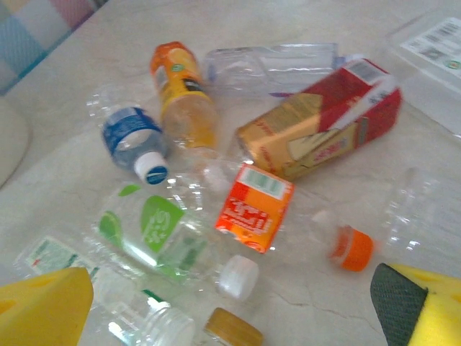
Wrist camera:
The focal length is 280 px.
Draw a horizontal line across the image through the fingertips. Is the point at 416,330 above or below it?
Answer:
below
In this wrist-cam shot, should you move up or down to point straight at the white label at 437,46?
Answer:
up
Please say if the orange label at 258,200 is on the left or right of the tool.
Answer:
right
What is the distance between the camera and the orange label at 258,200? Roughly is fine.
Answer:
20 centimeters
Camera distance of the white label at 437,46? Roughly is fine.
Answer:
26 centimeters
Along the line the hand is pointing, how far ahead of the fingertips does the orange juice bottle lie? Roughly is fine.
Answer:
23 centimeters
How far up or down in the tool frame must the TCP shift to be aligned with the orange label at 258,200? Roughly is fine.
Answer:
3 centimeters down
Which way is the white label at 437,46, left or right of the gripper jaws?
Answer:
right
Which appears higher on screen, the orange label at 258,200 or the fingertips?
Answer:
the orange label at 258,200
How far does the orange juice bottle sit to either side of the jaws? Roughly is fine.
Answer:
4 centimeters to the left
